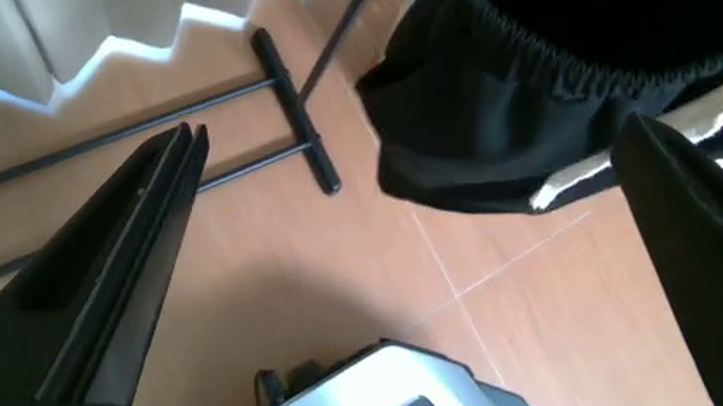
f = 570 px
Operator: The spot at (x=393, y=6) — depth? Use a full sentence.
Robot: The range from the camera to the spot at (x=393, y=6) is 1.44 m.
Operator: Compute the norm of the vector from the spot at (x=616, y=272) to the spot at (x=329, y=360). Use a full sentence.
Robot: Measured point to point, the spot at (x=616, y=272) and the spot at (x=329, y=360) are 0.79 m apart.
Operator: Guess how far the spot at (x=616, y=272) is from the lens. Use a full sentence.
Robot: The camera sees the spot at (x=616, y=272) at a depth of 1.47 m.
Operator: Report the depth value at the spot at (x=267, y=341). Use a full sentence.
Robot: In camera coordinates, the spot at (x=267, y=341) has a depth of 1.17 m.
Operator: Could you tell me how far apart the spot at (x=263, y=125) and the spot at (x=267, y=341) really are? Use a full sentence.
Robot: The spot at (x=263, y=125) and the spot at (x=267, y=341) are 0.47 m apart.
